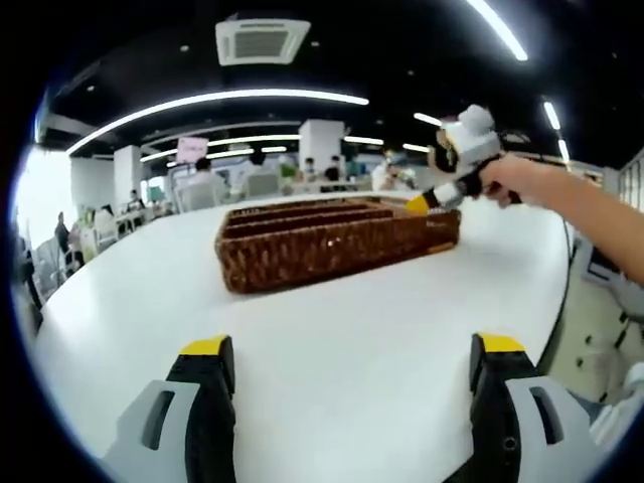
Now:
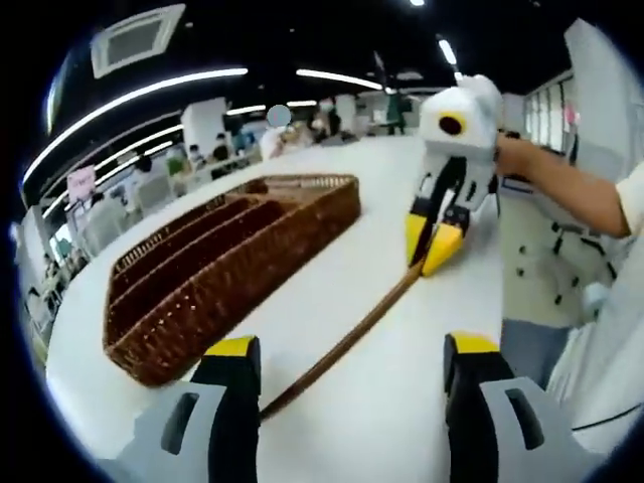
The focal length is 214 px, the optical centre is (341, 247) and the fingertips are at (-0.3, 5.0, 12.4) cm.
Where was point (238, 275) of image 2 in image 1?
[359, 242]
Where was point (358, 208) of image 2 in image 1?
[457, 238]
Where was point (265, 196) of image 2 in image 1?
[382, 206]
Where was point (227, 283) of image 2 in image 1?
[349, 244]
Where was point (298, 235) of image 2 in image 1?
[410, 236]
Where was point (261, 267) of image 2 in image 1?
[375, 246]
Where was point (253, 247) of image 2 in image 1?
[377, 226]
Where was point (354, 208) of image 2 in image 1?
[455, 236]
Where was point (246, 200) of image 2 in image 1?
[365, 205]
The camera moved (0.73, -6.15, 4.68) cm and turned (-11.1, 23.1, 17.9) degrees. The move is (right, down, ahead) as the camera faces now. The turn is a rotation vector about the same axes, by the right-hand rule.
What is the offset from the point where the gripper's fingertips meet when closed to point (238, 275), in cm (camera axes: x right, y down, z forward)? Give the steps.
Same point in image 1: (359, 242)
Lens distortion: small
Without the rotation = (359, 242) rotated by (11.1, -23.1, -17.9) degrees = (261, 207)
Shift in y = 207 − 275 = -68 px
Pixels from centre = 207 − 247 = -40 px
Depth = (focal length × move down − pixels from centre × move ahead) / shift = (214 × (-6.15) − (-40) × 4.68) / (-68) = (-1316.1 − (-187.2)) / (-68) = -1128.9 / (-68) = 16.6 cm
Right of the camera ≈ -8.7 cm
Down from the camera ≈ 2.4 cm
Offset = (right, down, depth) − fingertips = (-8.7, 2.4, 16.6) − (-0.3, 5.0, 12.4) = (-8.4, -2.6, 4.2) cm
Between the fingers? no
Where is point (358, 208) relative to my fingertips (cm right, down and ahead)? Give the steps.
Same point in image 1: (457, 238)
Lens distortion: too large to triangulate
Estimated depth ≈ 28.9 cm
Right of the camera = (x − centre x) × depth / focal length = (358 − 341) × 28.9 / 214 = 2.3 cm
Down from the camera = (y − centre y) × depth / focal length = (208 − 247) × 28.9 / 214 = -5.3 cm
Offset = (right, down, depth) − fingertips = (2.3, -5.3, 28.9) − (-0.3, 5.0, 12.4) = (2.6, -10.3, 16.5) cm
Between the fingers? no
